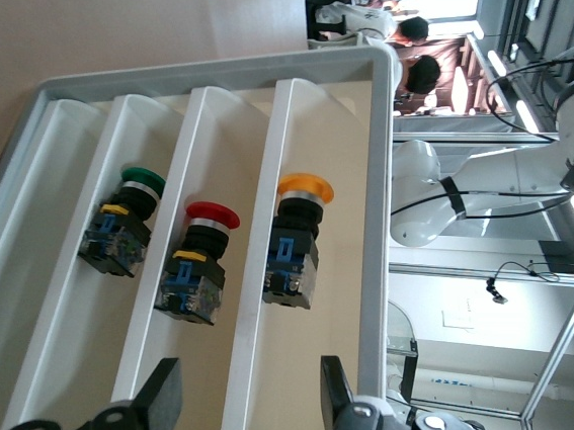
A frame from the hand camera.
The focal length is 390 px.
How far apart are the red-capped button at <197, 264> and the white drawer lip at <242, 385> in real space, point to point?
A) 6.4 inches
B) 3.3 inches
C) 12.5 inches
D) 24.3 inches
B
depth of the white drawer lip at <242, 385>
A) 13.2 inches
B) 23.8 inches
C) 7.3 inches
C
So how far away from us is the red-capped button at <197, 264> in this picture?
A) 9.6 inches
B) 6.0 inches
A
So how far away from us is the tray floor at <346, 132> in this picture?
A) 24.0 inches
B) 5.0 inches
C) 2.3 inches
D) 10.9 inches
D
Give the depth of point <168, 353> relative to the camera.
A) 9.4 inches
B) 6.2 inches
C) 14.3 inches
A
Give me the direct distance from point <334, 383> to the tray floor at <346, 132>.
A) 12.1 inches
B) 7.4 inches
B
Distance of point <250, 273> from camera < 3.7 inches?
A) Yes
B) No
B
